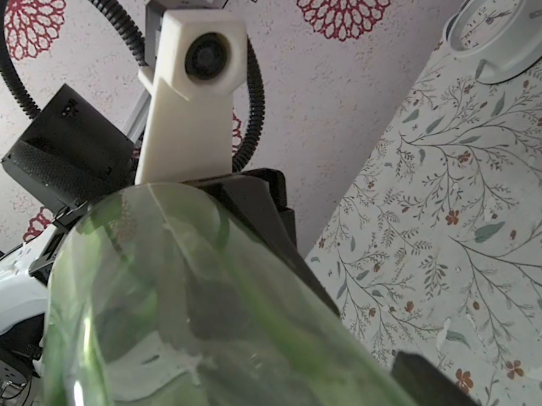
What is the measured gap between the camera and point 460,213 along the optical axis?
0.505 meters

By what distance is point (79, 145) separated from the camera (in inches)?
9.14

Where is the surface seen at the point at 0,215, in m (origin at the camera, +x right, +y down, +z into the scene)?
(-0.487, 0.024, 0.676)

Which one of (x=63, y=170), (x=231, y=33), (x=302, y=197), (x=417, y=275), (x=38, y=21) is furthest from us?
(x=302, y=197)

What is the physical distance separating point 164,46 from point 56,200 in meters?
0.139

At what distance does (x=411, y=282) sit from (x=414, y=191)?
0.122m

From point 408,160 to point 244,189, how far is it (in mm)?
479

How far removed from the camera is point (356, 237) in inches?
25.70

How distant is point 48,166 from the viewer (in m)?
0.224

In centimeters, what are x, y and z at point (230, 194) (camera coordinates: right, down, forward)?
(-2.0, -0.4, 19.0)

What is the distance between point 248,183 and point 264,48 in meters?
0.558

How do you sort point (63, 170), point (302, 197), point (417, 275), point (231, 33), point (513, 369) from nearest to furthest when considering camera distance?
point (231, 33) < point (63, 170) < point (513, 369) < point (417, 275) < point (302, 197)

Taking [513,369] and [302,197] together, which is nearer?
[513,369]

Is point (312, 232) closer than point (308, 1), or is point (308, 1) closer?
point (308, 1)

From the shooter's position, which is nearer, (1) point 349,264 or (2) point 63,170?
(2) point 63,170

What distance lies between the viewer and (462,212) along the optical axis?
1.649 ft

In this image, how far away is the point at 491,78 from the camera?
539mm

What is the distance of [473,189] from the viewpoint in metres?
0.505

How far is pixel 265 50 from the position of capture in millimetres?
703

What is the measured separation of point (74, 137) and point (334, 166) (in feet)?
1.993

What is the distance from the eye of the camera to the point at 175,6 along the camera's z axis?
0.165 meters

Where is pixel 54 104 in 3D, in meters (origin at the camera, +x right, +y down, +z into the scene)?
(-0.130, -0.055, 0.225)

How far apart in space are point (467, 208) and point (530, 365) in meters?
0.164
